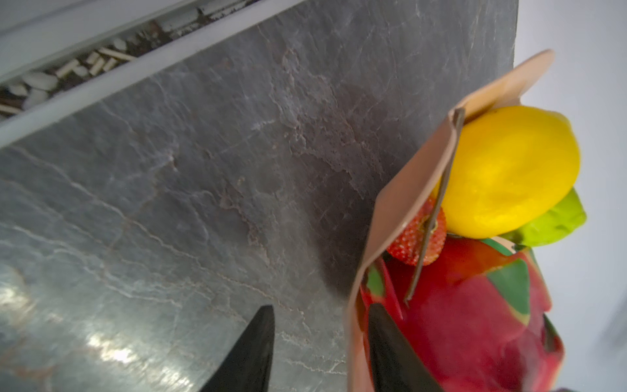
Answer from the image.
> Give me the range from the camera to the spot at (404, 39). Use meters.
About 0.145 m.
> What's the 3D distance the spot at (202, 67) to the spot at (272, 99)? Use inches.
I get 1.2 in.
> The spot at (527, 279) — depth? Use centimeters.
11.7 cm, roughly.
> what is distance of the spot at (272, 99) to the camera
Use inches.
Depth: 4.1 in.
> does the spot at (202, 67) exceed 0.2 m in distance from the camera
No
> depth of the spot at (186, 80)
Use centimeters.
Its depth is about 8.3 cm.
